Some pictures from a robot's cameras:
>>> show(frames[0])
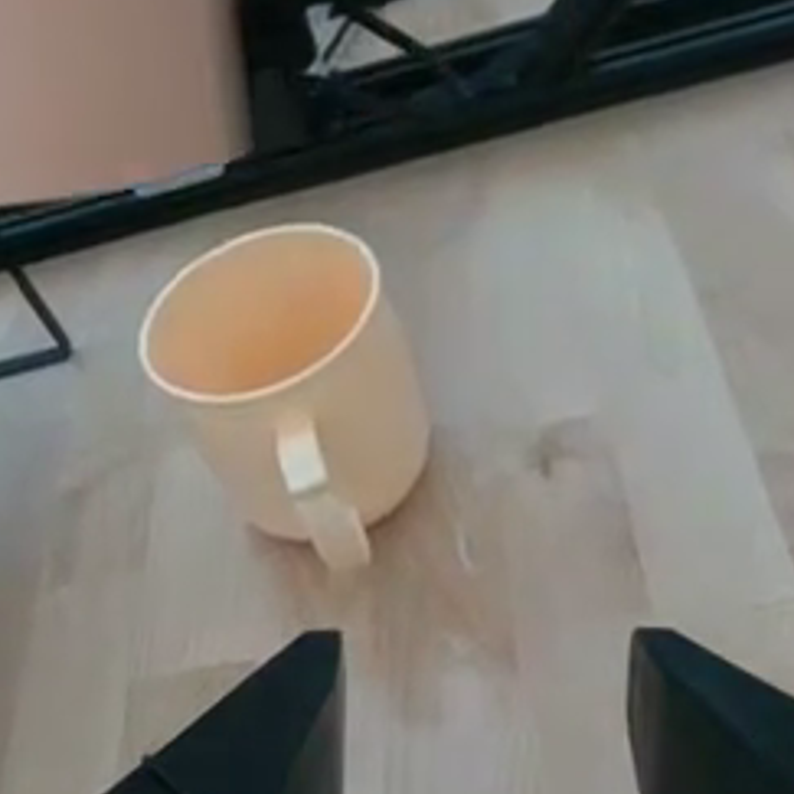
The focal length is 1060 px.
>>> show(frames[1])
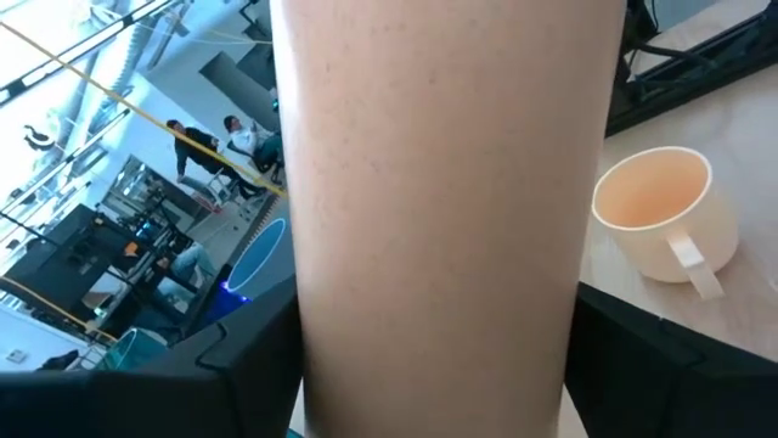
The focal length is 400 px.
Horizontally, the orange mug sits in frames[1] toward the right.
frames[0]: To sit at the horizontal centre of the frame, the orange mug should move right.
